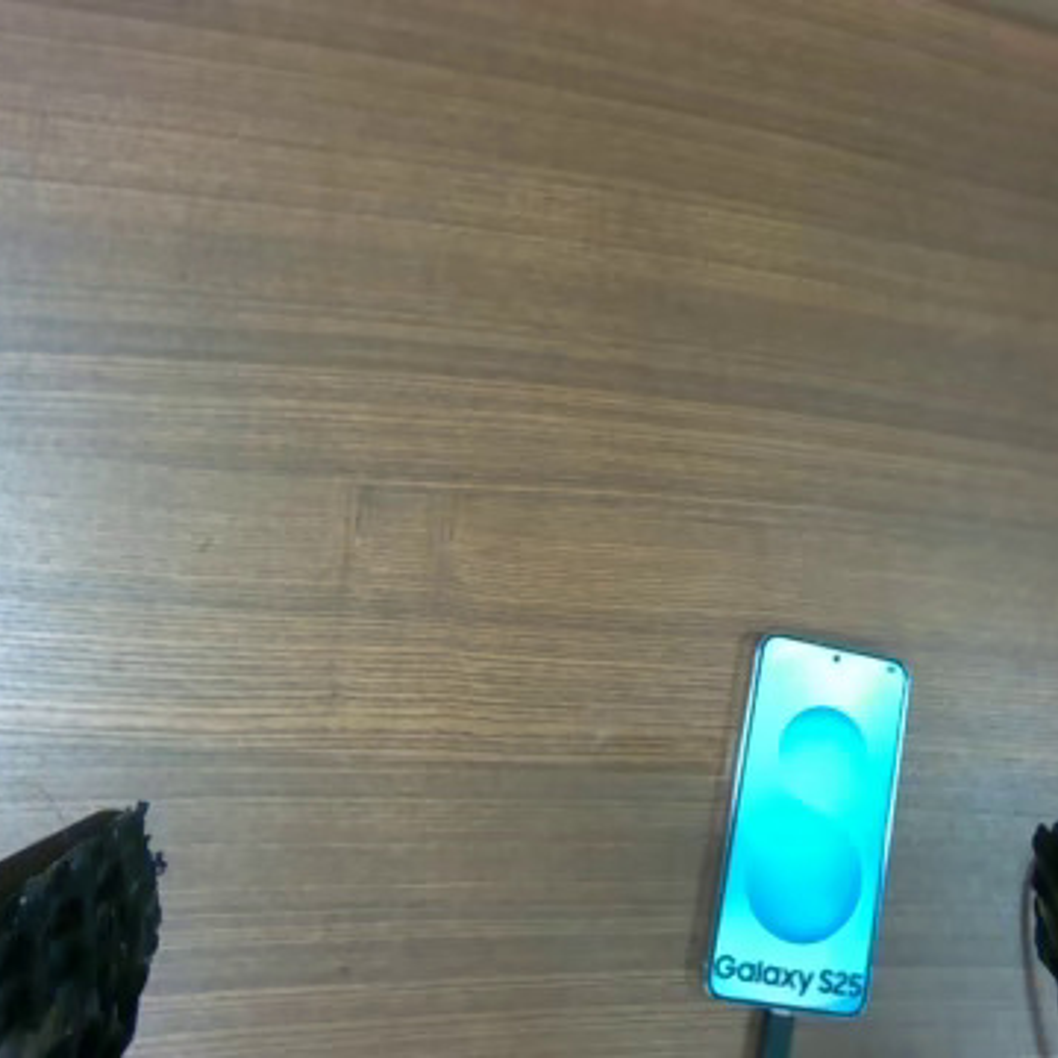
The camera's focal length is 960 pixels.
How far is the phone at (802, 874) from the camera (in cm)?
38.2
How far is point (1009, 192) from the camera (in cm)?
48.3
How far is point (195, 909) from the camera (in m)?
0.335
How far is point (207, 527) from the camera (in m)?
0.358
